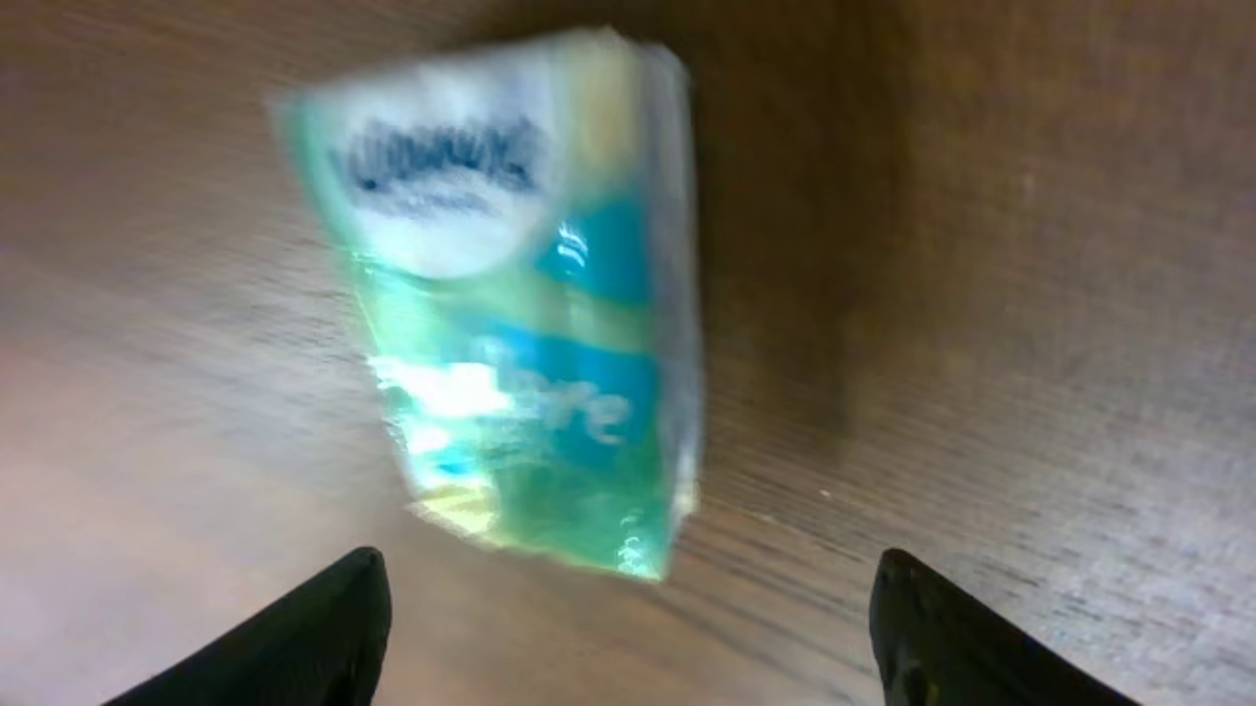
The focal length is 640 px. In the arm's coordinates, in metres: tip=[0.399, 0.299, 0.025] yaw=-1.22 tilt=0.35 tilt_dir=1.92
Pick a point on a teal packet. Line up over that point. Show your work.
Teal packet: pixel (495, 165)
Going straight down, the gripper lands at: (623, 579)
Error right in the image ~ -0.013 m
Error up in the image ~ 0.060 m
Image right, in the arm's axes = (cos(yaw), sin(yaw)) = (cos(-1.22), sin(-1.22)) = (0.344, -0.939)
Image up, in the arm's axes = (-sin(yaw), cos(yaw)) = (0.939, 0.344)
Move = error right * image right + error up * image up = -0.013 * (0.344, -0.939) + 0.060 * (0.939, 0.344) = (0.052, 0.033) m
New position = tip + move = (0.399, 0.299) + (0.052, 0.033) = (0.451, 0.332) m
Distance to move = sqrt(0.052**2 + 0.033**2) = 0.062 m
Lined up already (within 0.02 m)? 0.062 >= 0.02, so no
